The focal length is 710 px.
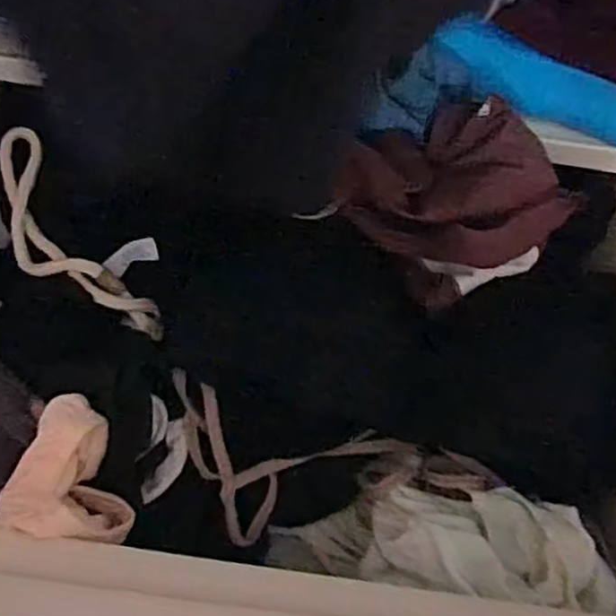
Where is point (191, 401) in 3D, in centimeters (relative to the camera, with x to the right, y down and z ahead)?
(-6.8, 5.3, 40.4)

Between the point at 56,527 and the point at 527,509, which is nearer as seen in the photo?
the point at 56,527

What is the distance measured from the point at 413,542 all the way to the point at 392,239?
163 mm

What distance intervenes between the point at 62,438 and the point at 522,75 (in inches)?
13.46

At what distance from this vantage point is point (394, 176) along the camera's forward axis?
15.74 inches

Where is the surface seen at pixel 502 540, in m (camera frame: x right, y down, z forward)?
(0.103, 0.125, 0.399)

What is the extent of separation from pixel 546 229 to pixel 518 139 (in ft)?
0.19

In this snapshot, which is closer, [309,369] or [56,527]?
[56,527]

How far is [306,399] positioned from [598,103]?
262 millimetres

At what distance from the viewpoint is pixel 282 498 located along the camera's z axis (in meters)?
0.44

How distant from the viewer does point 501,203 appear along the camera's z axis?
40.3 cm

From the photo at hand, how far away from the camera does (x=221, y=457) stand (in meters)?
0.40

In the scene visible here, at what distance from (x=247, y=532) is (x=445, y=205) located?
21.3 centimetres

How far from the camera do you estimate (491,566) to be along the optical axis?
36.8 centimetres

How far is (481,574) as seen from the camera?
1.202ft

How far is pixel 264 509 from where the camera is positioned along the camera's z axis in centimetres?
40.8

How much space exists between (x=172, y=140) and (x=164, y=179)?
0.02 m

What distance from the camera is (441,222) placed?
0.41 metres

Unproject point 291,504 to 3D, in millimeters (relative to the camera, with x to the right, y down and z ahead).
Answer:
(-11, 118, 436)

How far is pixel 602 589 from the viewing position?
1.251ft
